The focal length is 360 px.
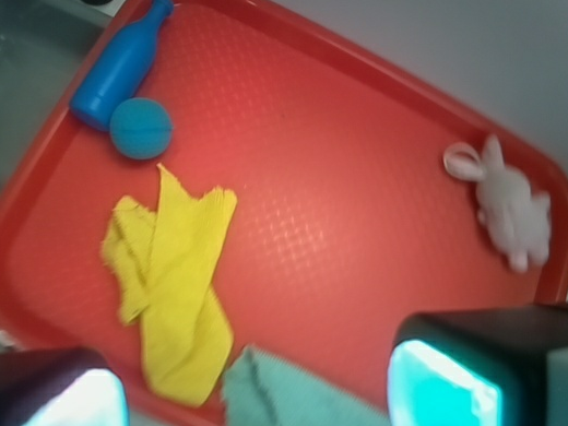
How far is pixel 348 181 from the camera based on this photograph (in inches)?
10.77

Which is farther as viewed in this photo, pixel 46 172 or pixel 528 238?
pixel 528 238

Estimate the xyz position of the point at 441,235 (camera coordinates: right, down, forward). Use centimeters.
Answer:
(12.1, 1.7, 28.0)

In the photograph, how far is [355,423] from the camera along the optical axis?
0.241 meters

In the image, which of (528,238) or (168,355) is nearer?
(168,355)

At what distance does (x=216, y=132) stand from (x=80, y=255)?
127mm

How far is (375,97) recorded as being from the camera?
0.946 ft

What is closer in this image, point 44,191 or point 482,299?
point 44,191

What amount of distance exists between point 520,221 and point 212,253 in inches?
8.88

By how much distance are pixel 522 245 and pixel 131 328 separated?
0.290m

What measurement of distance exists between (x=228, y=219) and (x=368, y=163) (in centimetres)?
11.5

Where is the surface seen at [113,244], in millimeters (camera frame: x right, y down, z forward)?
(-110, 20, 224)

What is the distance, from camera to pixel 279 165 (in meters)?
0.266

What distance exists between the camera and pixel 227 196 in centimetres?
24.5

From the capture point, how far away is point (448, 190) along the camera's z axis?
0.287m

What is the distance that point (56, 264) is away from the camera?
22.7 centimetres

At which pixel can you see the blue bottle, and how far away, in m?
[120, 63], 0.236 m

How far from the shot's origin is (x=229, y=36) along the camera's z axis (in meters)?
0.276
